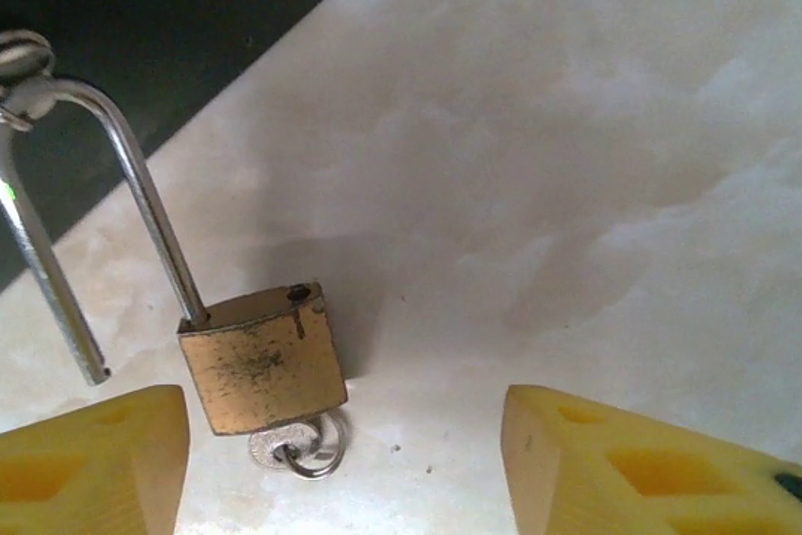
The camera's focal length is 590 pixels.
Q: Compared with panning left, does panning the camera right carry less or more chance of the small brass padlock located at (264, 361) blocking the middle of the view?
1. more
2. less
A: 2. less
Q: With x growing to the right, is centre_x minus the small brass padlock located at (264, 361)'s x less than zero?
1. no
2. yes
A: 1. no
